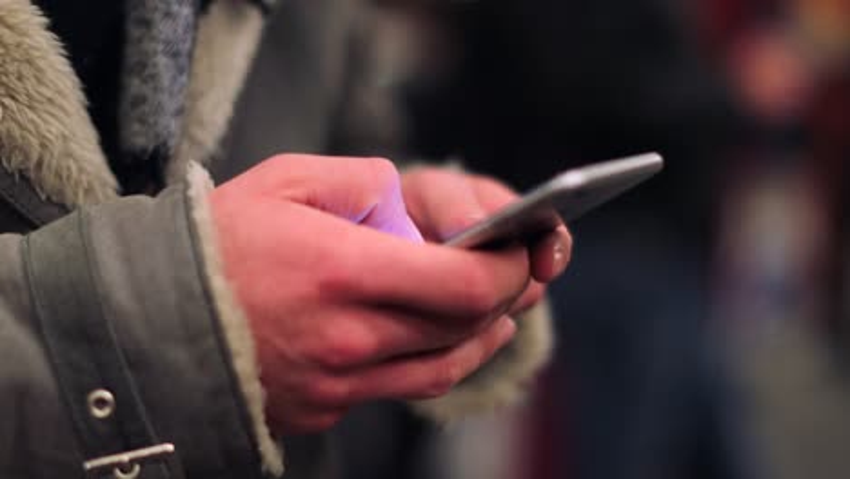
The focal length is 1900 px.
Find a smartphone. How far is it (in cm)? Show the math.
Position in the image: (558, 202)
Opposite edges: (445, 244), (660, 156)
Apparent size = √((660 - 445)² + (244 - 156)²) = 232 px
Actual size ≈ 8.5 cm
Depth = focal length × actual size / apparent size = 1900 × 8.5 / 232 = 69.6 cm
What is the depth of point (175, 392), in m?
0.716
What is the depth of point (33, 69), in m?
0.764
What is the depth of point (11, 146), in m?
0.762
